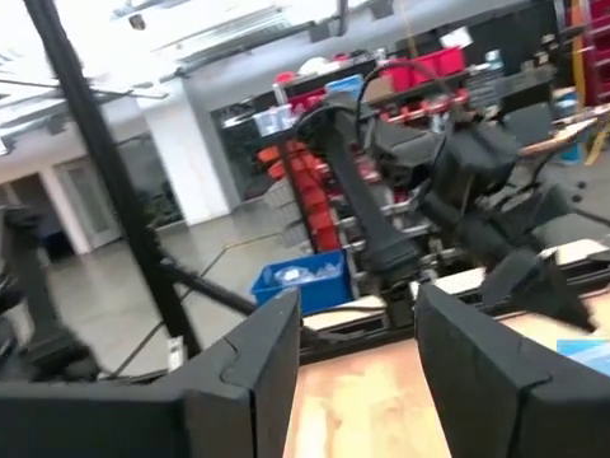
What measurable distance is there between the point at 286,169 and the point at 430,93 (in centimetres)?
98.4

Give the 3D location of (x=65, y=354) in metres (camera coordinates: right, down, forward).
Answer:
(-0.415, 0.217, 0.715)

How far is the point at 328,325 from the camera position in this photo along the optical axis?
0.769 metres

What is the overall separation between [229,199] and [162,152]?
1.070m

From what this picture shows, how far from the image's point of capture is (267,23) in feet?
15.736

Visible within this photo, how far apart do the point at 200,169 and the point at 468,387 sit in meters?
5.682

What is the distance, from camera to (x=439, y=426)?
465 mm

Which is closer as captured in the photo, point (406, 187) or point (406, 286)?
point (406, 187)

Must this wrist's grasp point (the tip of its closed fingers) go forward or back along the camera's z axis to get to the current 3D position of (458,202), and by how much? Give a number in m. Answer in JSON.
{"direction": "forward", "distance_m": 0.308}

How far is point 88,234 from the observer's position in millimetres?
5313

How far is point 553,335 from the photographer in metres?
0.548

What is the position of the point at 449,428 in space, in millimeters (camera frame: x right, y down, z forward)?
(30, 41, 84)

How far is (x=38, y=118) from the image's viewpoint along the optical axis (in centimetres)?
487.2

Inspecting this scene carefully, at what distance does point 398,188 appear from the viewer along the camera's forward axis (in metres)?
0.472

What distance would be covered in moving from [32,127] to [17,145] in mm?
280

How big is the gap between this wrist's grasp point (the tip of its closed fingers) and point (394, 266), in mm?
532

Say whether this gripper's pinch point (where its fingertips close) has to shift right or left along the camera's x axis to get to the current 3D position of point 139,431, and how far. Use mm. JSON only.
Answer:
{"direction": "left", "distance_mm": 28}

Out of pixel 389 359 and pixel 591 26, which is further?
pixel 591 26

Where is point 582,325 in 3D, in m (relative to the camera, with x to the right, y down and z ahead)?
(0.258, 0.089, 0.372)

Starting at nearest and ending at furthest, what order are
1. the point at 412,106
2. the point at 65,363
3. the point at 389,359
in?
the point at 389,359
the point at 65,363
the point at 412,106

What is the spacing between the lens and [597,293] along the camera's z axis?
60.3 cm

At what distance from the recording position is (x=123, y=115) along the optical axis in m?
5.388

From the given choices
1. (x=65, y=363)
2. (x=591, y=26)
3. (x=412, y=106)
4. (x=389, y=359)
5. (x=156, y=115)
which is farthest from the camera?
(x=156, y=115)

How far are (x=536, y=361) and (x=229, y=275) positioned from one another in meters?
3.899

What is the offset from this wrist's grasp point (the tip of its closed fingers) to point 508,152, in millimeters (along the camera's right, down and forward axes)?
(177, -91, 268)

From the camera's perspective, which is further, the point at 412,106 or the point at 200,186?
the point at 200,186

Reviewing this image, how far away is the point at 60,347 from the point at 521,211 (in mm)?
739
